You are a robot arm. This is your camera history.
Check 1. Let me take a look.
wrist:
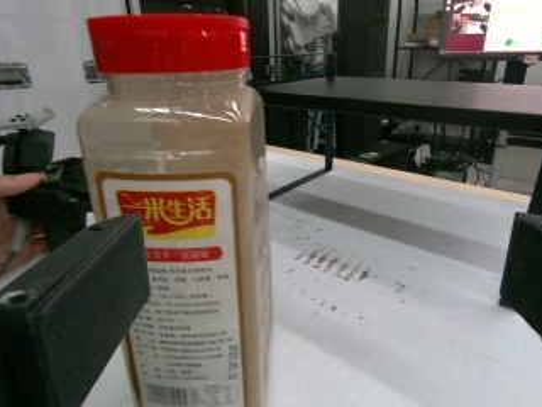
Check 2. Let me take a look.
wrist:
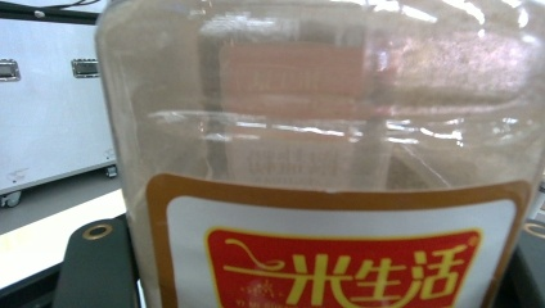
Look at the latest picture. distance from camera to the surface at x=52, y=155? 1.597 m.
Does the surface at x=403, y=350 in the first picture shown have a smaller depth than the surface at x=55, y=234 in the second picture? Yes.
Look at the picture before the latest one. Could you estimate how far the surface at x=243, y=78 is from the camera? 0.158 m.
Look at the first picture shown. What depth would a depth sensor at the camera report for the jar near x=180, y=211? 0.145 m.
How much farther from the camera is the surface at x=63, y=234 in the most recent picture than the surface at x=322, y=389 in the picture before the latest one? 0.279 m.
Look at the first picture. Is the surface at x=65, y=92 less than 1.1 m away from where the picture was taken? No.
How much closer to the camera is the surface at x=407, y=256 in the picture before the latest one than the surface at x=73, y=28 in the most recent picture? 1.143 m.
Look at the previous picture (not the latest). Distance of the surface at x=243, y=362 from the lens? 0.175 m.
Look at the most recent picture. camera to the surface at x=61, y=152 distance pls 1.623 m.
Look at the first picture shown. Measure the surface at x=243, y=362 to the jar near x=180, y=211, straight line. 0.081 m.
